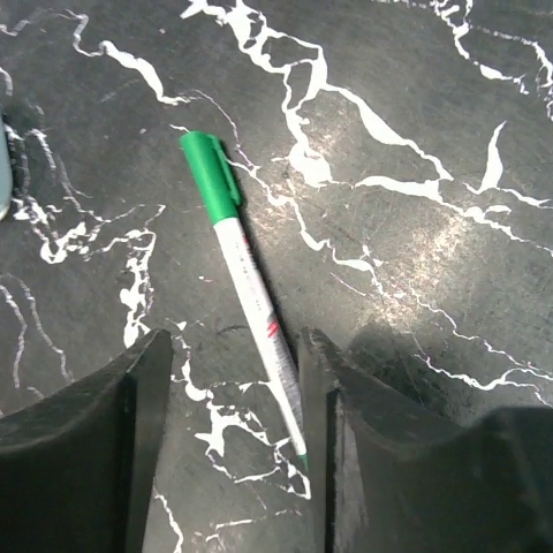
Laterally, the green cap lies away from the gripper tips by 1.5 cm left.
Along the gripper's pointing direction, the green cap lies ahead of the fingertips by 9.0 cm.
